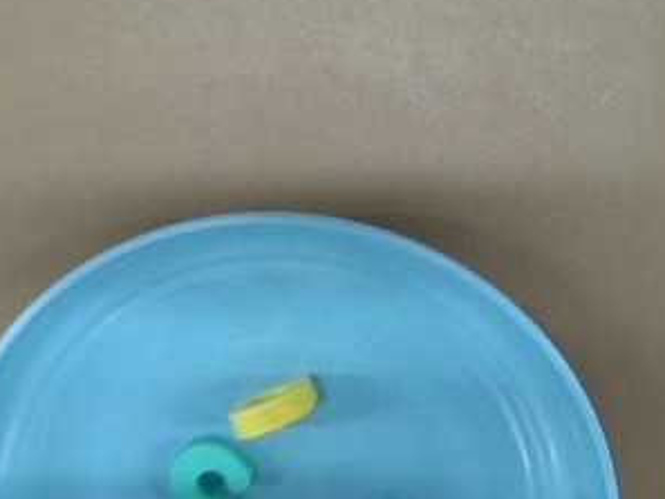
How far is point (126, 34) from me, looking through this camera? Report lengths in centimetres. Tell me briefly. The photo places point (126, 34) at a depth of 25.1 cm.
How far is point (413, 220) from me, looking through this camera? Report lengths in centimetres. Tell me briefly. The photo places point (413, 220) at a depth of 25.9 cm.
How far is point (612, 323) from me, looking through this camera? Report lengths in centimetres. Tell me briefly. The photo places point (612, 323) at a depth of 26.3 cm.
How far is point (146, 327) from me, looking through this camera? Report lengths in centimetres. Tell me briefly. The photo places point (146, 327) at a depth of 25.5 cm.
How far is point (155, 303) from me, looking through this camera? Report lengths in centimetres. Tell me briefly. The photo places point (155, 303) at a depth of 25.3 cm.
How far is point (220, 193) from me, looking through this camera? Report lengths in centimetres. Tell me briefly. The photo places point (220, 193) at a depth of 25.8 cm.
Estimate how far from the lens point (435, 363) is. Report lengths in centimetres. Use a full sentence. From where the picture was taken, point (435, 363) is about 26.0 cm away.
